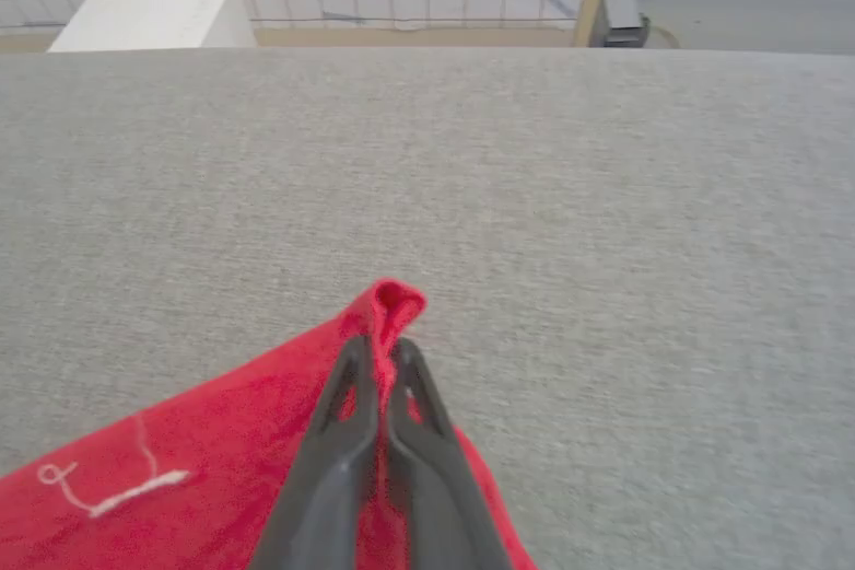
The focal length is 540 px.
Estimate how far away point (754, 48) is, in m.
0.789
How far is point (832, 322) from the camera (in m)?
0.157
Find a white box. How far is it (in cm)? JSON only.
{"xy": [186, 13], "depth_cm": 69.7}
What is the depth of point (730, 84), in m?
0.225
